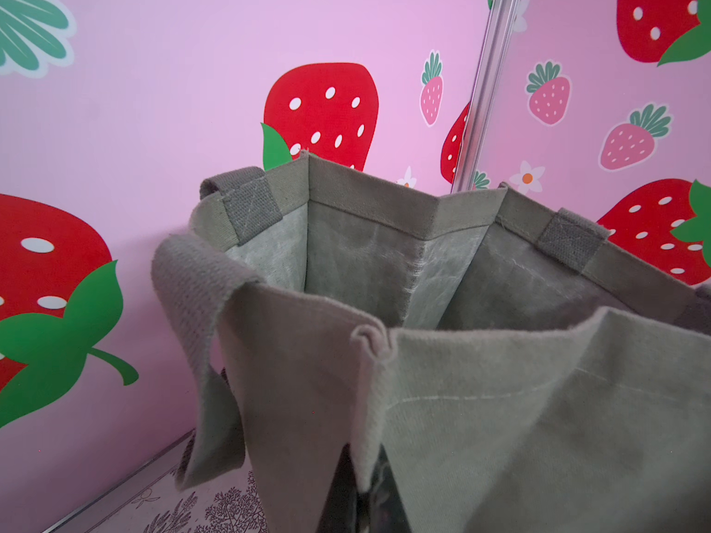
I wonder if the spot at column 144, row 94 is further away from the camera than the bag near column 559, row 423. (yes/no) yes
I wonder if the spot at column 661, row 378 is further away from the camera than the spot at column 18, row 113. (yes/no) no
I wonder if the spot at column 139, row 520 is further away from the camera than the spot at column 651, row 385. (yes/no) yes
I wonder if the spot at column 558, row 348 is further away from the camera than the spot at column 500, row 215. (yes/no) no
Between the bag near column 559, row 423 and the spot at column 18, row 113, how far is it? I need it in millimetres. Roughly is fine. 315 mm
